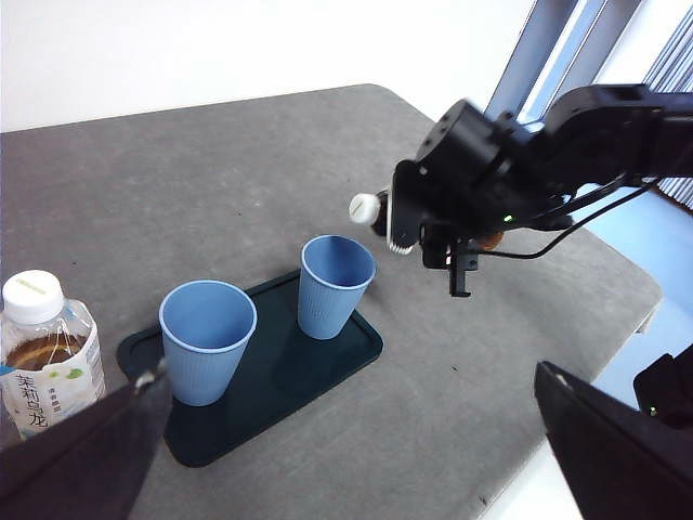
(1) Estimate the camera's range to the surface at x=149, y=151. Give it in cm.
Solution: 77.6
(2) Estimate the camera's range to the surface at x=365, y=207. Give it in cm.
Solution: 49.0
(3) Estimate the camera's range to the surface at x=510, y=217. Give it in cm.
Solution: 42.3
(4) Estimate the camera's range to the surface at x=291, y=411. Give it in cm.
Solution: 52.0
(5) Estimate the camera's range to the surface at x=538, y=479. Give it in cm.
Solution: 55.7
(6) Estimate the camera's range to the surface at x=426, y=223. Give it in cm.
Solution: 46.3
